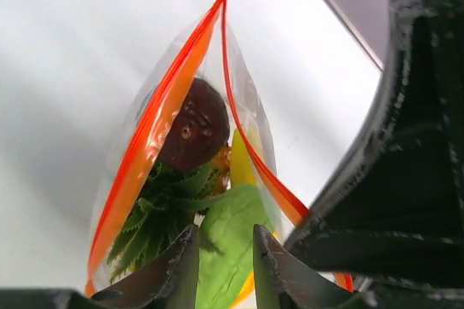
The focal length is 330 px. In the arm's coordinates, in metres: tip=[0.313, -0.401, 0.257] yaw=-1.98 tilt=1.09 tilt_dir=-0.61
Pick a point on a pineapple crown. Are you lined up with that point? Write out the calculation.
Pineapple crown: at (154, 216)
Where the gripper would land if lowered straight down: (148, 235)
Offset right in the image ≈ -0.022 m
Offset up in the image ≈ 0.008 m
Image right, in the arm's axes = (cos(yaw), sin(yaw)) = (cos(-1.98), sin(-1.98)) = (-0.398, -0.917)
Image up, in the arm's axes = (-sin(yaw), cos(yaw)) = (0.917, -0.398)
Move = offset right × image right + offset up × image up = -0.022 × (-0.398, -0.917) + 0.008 × (0.917, -0.398) = (0.016, 0.017) m
Goal = tip + move = (0.313, -0.401) + (0.016, 0.017) = (0.329, -0.384) m
Distance to move = √(0.016² + 0.017²) = 0.023 m
Lined up (within 0.02 m)? 0.023 ≥ 0.02, so no
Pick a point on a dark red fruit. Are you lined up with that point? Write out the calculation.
Dark red fruit: at (194, 126)
Where the gripper would land if lowered straight down: (148, 235)
Offset right in the image ≈ -0.010 m, ignoring height (the point only appears right of the landing spot because of the viewpoint)
Offset up in the image ≈ 0.050 m
Image right, in the arm's axes = (cos(yaw), sin(yaw)) = (cos(-1.98), sin(-1.98)) = (-0.398, -0.917)
Image up, in the arm's axes = (-sin(yaw), cos(yaw)) = (0.917, -0.398)
Move = offset right × image right + offset up × image up = -0.010 × (-0.398, -0.917) + 0.050 × (0.917, -0.398) = (0.050, -0.011) m
Goal = tip + move = (0.313, -0.401) + (0.050, -0.011) = (0.363, -0.412) m
Distance to move = √(0.050² + (-0.011)²) = 0.051 m
Lined up (within 0.02 m)? 0.051 ≥ 0.02, so no
